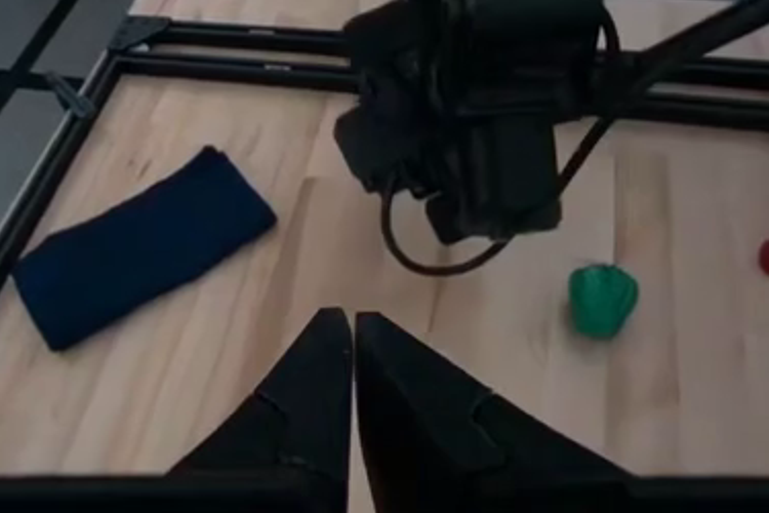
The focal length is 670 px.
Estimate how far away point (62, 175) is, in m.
0.688
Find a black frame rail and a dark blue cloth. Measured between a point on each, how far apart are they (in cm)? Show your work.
Black frame rail: pixel (706, 95), depth ≈ 63.5 cm
Dark blue cloth: pixel (124, 257), depth ≈ 60.1 cm
Gap across the image ≈ 57.3 cm
Depth gap = 63.5 − 60.1 = 3.4 cm
Total distance = √(gap across the image² + depth gap²) = √(57.3² + 3.4²) = 57.4 cm
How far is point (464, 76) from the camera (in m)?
0.363
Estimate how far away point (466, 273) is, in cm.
56.3
